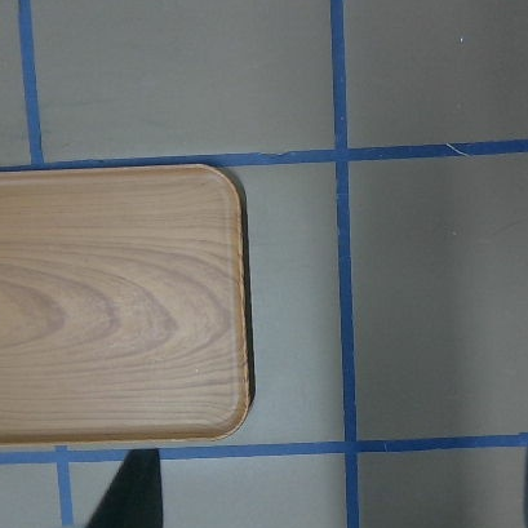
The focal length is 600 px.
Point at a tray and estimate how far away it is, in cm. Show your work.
Pixel: (61, 306)
Opposite edges: (54, 170), (64, 441)
Apparent size = √((64 − 54)² + (441 − 170)²) = 271 px
Real size ≈ 22.6 cm
Distance = focal length × real size / apparent size = 600 × 22.6 / 271 = 50.0 cm
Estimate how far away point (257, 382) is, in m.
0.496
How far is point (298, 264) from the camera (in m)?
0.485
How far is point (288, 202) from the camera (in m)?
0.481
